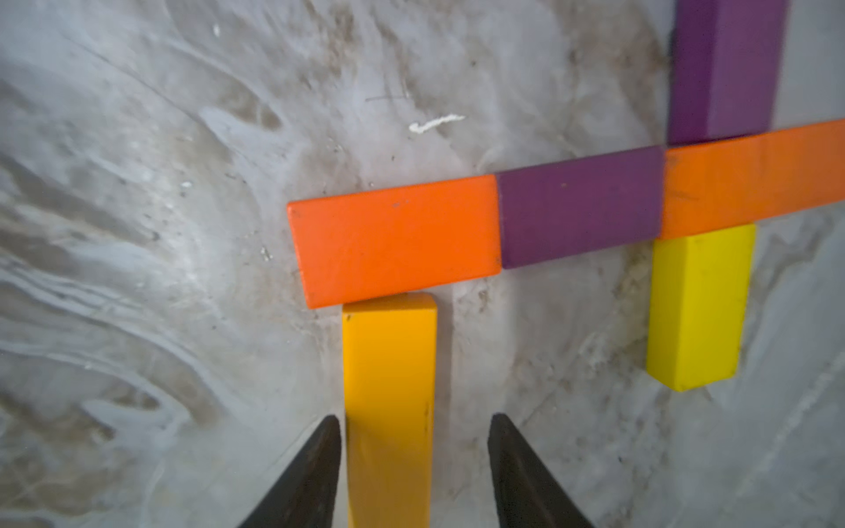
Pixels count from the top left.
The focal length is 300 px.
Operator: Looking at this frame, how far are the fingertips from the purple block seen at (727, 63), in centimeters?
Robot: 14.6 cm
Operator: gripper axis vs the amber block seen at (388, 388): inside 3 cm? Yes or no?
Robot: Yes
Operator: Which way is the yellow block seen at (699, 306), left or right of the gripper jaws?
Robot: Right
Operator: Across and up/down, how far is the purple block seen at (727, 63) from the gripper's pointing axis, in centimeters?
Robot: 9.7 cm to the right and 9.8 cm up
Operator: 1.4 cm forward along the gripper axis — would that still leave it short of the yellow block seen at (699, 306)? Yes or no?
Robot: Yes
